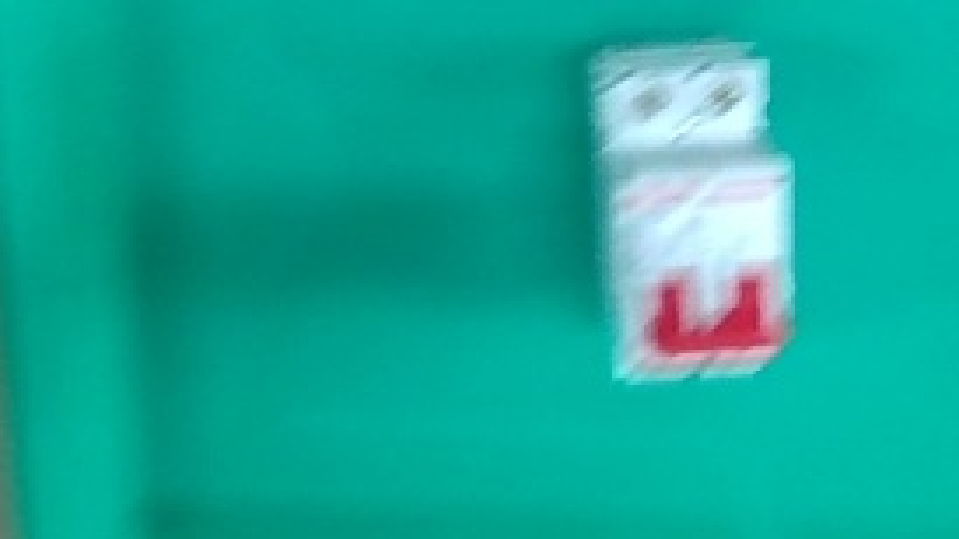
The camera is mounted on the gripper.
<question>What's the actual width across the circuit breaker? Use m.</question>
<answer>0.042 m</answer>
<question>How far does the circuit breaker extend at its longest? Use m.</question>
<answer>0.077 m</answer>
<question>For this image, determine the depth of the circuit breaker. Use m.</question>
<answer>0.301 m</answer>
